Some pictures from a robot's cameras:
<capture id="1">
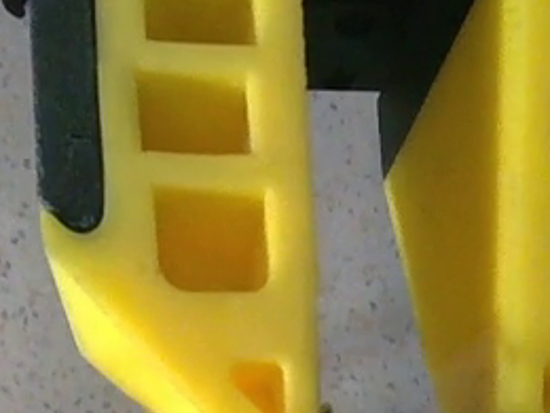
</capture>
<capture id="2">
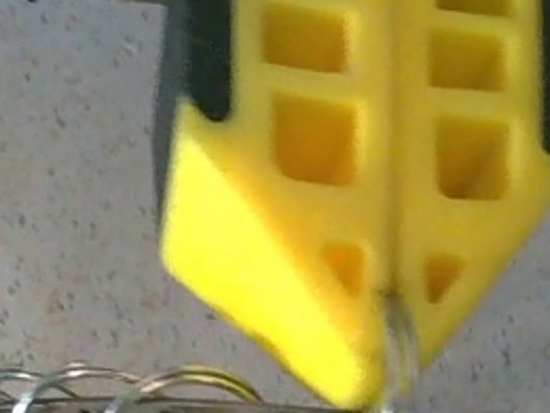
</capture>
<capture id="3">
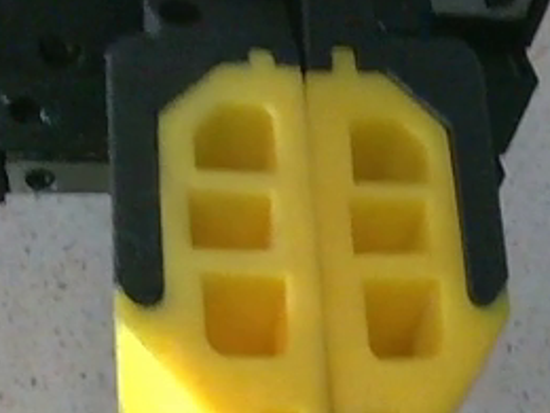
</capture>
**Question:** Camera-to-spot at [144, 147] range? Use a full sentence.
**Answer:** Seen from the camera, the spot at [144, 147] lies at a depth of 10.7 cm.

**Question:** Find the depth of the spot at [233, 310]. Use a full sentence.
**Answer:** The z-distance from the camera to the spot at [233, 310] is 10.3 cm.

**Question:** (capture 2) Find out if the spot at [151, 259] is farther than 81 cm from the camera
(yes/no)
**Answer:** No

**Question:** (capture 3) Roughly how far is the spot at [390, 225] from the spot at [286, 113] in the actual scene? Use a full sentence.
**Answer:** The distance separating the spot at [390, 225] and the spot at [286, 113] is roughly 2.0 cm.

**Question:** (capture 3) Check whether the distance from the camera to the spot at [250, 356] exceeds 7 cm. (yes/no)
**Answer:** Yes

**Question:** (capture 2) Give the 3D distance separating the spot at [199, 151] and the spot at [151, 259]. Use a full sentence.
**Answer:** The actual distance between the spot at [199, 151] and the spot at [151, 259] is close to 24.1 cm.

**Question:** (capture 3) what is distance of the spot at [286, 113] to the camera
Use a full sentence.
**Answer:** The spot at [286, 113] lies at roughly 11.2 cm from the camera.

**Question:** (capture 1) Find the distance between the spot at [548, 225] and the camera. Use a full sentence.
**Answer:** The spot at [548, 225] appears at a camera distance of 8.5 cm.

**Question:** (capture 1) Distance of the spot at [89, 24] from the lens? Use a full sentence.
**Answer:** The picture puts the spot at [89, 24] at a depth of 8.0 cm.

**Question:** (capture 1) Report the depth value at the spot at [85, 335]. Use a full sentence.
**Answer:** From where the picture was taken, the spot at [85, 335] is about 8.1 cm away.

